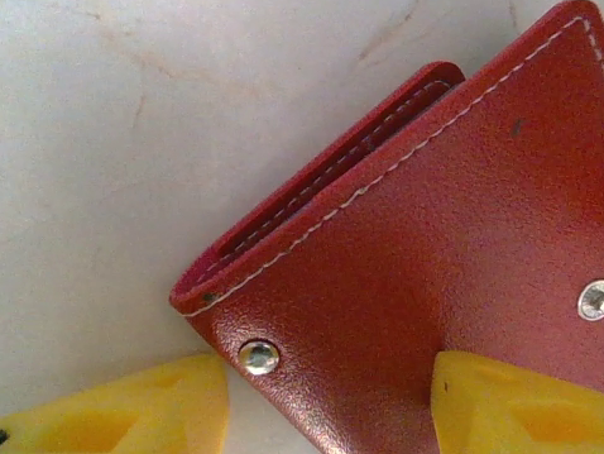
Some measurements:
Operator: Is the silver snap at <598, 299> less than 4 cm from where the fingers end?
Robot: no
